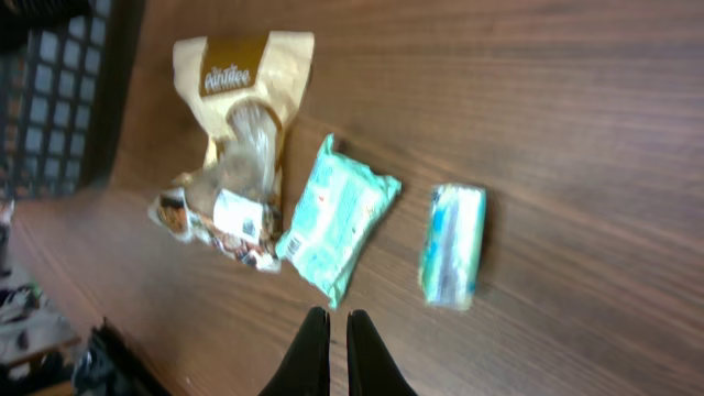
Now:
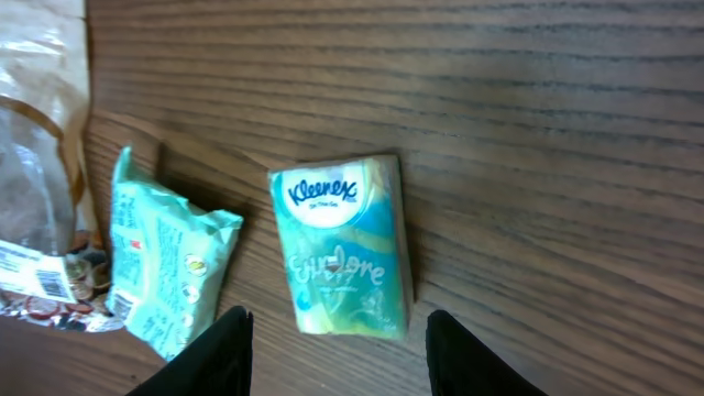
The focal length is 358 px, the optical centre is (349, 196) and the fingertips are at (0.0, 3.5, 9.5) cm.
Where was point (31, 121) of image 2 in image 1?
[269, 117]
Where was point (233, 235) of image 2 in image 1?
[394, 195]
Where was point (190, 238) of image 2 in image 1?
[368, 191]
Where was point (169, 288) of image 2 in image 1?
[337, 231]
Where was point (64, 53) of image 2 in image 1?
[295, 78]
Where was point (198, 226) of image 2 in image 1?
[374, 184]
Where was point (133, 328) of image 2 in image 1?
[297, 262]
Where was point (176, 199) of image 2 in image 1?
[363, 166]
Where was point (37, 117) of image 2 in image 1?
[273, 115]
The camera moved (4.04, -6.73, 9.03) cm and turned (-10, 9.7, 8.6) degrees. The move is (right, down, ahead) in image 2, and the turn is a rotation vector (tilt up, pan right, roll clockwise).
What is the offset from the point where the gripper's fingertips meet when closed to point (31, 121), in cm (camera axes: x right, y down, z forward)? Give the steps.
Match in image 1: (269, 117)
Lens distortion: small
Without the rotation = (269, 117) rotated by (10, -9.7, -8.6) degrees = (178, 61)
Parallax in x = 178 − 31 = 147 px
Pixels from centre = 178 − 349 = -171 px
Depth = (focal length × move right − pixels from centre × move ahead) ÷ parallax = (358 × 4.04 − (-171) × 9.03) ÷ 147 = (1446.32 − (-1544.13)) ÷ 147 = 2990.45 ÷ 147 = 20.3 cm
Right of the camera ≈ -18.3 cm
Down from the camera ≈ -4.3 cm
Offset = (right, down, depth) − fingertips = (-18.3, -4.3, 20.3) − (0.0, 3.5, 9.5) = (-18.3, -7.8, 10.8) cm
Between the fingers? no
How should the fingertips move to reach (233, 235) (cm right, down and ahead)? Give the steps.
Match in image 1: (394, 195)
Lens distortion: small
Without the rotation = (394, 195) rotated by (10, -9.7, -8.6) degrees = (328, 130)
Parallax in y = 130 − 235 = -105 px
Pixels from centre = 130 − 196 = -66 px
Depth = (focal length × move down − pixels from centre × move ahead) ÷ parallax = (358 × (-6.73) − (-66) × 9.03) ÷ (-105) = (-2409.34 − (-595.98)) ÷ (-105) = -1813.36 ÷ (-105) = 17.3 cm
Right of the camera = (x − centre x) × depth ÷ focal length = (233 − 349) × 17.3 ÷ 358 = -5.6 cm
Down from the camera = (y − centre y) × depth ÷ focal length = (235 − 196) × 17.3 ÷ 358 = 1.9 cm
Offset = (right, down, depth) − fingertips = (-5.6, 1.9, 17.3) − (0.0, 3.5, 9.5) = (-5.6, -1.6, 7.8) cm
Between the fingers? no
